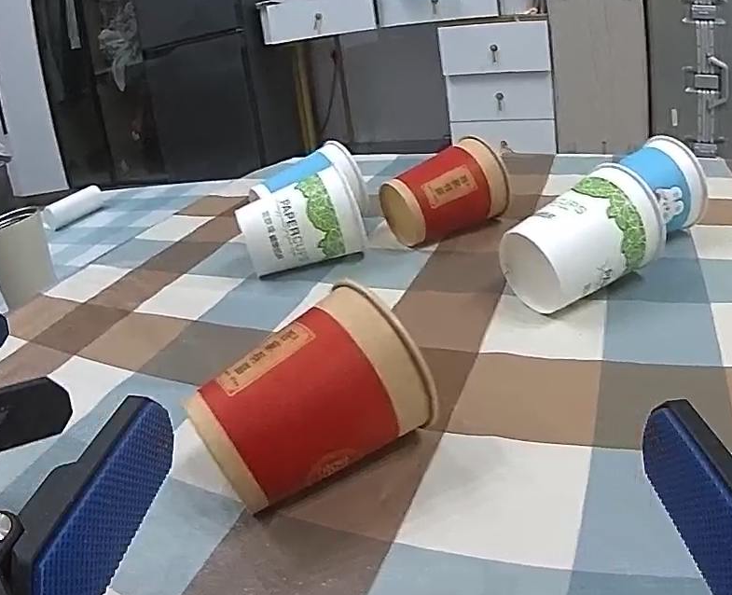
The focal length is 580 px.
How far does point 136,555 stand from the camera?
210 mm

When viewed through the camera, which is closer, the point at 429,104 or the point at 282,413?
the point at 282,413

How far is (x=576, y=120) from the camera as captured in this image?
1.642 metres

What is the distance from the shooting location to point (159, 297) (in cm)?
44.0

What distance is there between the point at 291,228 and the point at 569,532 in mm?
298

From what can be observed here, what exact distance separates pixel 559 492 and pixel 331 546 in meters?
0.092

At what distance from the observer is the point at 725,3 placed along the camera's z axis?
1308 mm

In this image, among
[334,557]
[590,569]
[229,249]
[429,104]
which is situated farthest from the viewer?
[429,104]

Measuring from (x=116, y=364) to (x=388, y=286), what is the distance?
0.639ft

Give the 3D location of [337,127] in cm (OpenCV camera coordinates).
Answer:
(-13.5, -75.9, 248.7)

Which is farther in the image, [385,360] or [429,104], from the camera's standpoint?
[429,104]

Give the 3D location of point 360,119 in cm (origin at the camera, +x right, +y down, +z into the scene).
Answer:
(-3.0, -78.2, 244.4)

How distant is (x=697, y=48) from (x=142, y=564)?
182.9cm

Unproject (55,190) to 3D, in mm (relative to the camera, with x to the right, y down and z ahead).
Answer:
(-2056, -655, 3321)

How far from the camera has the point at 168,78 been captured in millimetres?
2174

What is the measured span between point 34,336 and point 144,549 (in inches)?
10.54

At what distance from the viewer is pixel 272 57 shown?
2.116m

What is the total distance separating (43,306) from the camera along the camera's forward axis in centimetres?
45.6

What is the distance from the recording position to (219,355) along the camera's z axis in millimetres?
349

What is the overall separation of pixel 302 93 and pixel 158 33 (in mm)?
679

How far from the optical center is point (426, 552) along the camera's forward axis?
19.9 cm

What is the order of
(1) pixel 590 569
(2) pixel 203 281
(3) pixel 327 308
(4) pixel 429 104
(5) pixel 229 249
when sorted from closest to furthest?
(1) pixel 590 569, (3) pixel 327 308, (2) pixel 203 281, (5) pixel 229 249, (4) pixel 429 104

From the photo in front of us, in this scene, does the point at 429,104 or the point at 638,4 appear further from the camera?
the point at 429,104
